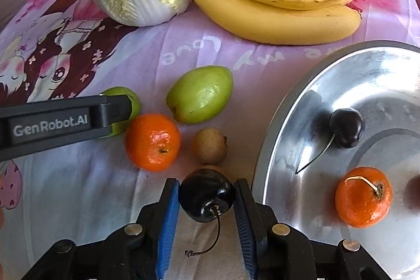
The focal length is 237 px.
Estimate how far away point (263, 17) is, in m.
0.178
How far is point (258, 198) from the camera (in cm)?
11.5
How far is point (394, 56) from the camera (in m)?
0.132
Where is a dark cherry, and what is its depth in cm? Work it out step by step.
Pixel: (206, 195)
Endpoints: (184, 211), (227, 177)
Apparent span = √((227 - 184)² + (211 - 177)²) = 55 px
Real span ≈ 2.7 cm
Distance from the camera = focal length · real span / apparent span = 237 · 2.7 / 55 = 11.6 cm
